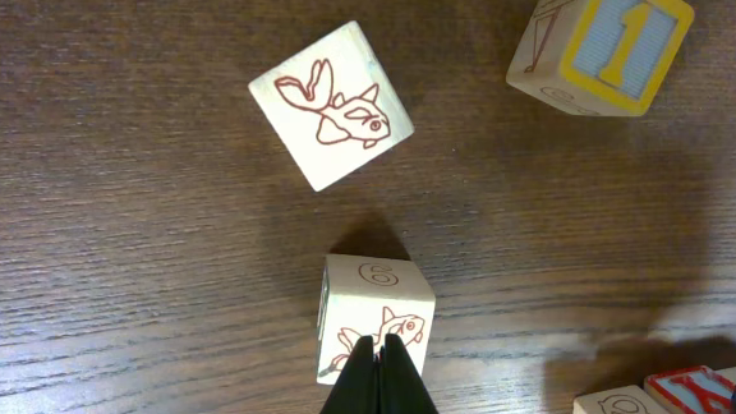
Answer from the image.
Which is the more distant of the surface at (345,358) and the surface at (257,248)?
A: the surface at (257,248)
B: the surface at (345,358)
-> A
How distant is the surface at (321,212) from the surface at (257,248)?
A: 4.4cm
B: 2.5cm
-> B
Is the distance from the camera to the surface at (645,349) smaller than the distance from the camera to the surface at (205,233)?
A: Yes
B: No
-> B
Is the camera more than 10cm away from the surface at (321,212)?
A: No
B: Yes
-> B
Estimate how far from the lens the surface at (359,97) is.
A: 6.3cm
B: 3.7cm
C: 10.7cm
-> C
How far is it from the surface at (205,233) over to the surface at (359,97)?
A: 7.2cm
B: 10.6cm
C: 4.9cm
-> A
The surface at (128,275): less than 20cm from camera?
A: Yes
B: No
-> A
